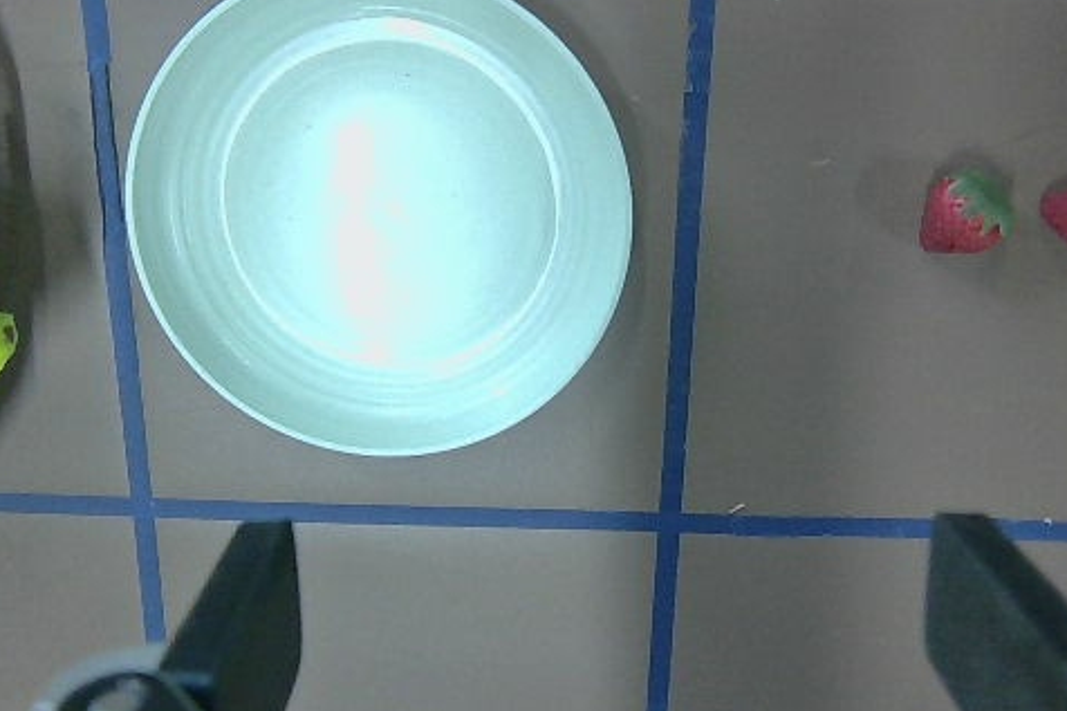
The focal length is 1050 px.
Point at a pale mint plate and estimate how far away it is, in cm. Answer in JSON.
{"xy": [379, 191], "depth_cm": 42.2}
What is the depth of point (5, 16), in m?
0.41
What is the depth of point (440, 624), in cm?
48.8
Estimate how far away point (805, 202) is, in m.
0.42
